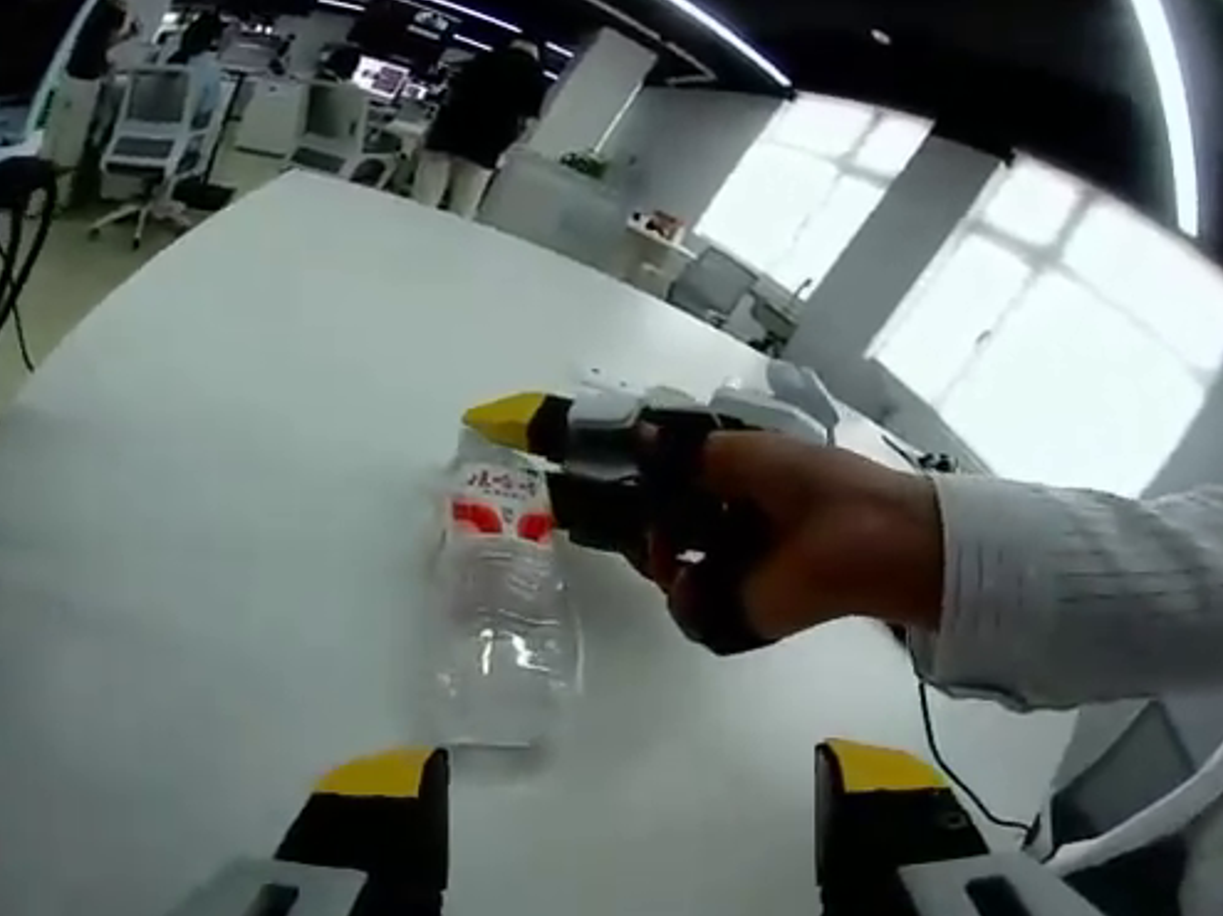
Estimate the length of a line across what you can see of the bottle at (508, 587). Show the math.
True span ≈ 5.2 cm
Edge pixels: (434, 587), (565, 587)
Span in pixels = 565 − 434 = 131 px
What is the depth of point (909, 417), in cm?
249.7
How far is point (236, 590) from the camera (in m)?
0.168
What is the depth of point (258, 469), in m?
0.215
